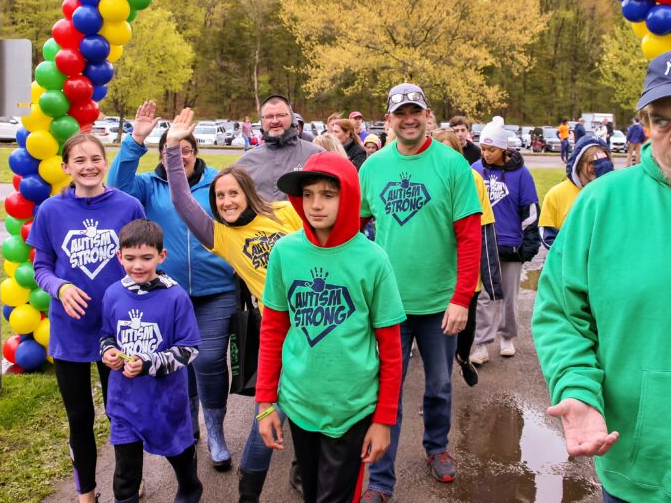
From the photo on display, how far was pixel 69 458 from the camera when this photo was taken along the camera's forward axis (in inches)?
185

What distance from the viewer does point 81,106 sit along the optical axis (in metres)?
6.27

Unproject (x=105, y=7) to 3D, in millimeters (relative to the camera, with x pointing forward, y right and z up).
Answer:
(6186, -2005, 2138)

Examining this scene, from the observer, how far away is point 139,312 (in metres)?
3.55

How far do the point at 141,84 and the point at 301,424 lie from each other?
4292 centimetres

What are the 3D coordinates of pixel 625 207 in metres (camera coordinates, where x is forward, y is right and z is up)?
(1.93, 0.83, 0.12)

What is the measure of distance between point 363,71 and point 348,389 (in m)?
25.3

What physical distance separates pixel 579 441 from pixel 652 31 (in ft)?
16.9

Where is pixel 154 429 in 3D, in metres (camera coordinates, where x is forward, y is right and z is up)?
(3.51, -0.87, -0.86)

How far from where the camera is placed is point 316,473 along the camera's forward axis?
3.01 m

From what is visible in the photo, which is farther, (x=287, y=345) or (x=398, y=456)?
(x=398, y=456)

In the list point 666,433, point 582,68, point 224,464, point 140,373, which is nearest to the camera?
point 666,433

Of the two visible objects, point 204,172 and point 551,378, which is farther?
point 204,172

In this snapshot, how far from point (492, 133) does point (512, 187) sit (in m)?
0.53

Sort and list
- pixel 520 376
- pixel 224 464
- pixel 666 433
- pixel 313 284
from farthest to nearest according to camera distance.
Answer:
pixel 520 376 → pixel 224 464 → pixel 313 284 → pixel 666 433

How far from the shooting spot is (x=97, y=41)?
622cm

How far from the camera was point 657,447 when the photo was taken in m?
1.85

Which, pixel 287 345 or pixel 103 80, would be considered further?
pixel 103 80

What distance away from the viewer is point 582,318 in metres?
2.04

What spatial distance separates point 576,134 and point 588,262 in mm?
15249

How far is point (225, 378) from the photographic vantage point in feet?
14.4

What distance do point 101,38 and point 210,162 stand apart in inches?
803

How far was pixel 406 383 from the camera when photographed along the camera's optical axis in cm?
603
